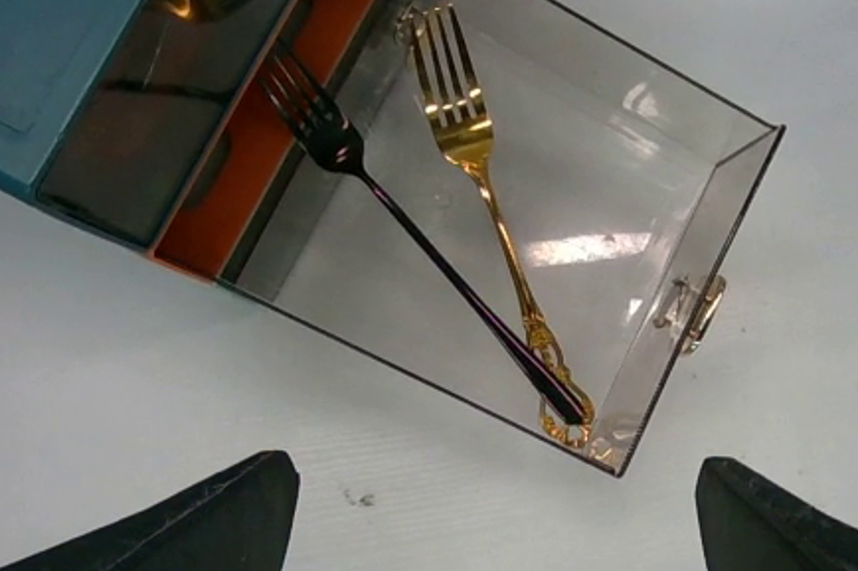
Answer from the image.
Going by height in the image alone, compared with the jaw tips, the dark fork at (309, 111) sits higher.
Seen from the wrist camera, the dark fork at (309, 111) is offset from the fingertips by 90 mm to the left.
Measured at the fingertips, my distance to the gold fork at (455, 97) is 235 mm.
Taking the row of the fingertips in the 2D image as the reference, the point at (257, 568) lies below it.
